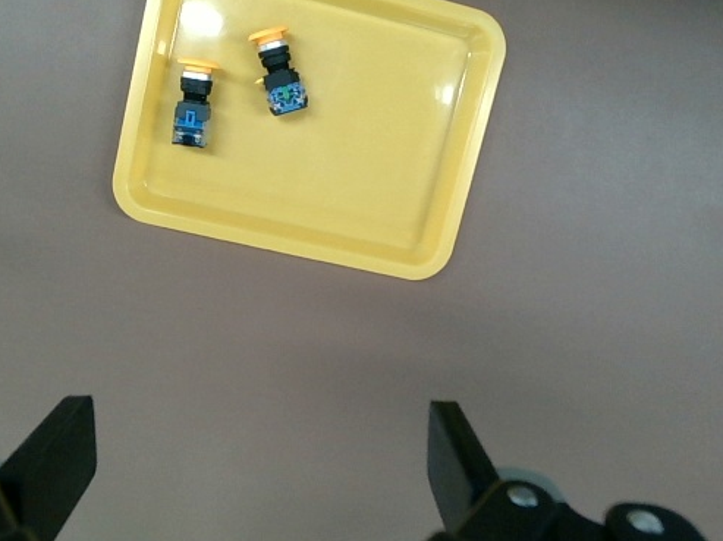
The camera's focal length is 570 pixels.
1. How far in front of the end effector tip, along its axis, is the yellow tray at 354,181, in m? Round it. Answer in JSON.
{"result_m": 0.41}
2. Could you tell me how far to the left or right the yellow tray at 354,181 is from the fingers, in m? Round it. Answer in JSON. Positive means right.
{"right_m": 0.06}
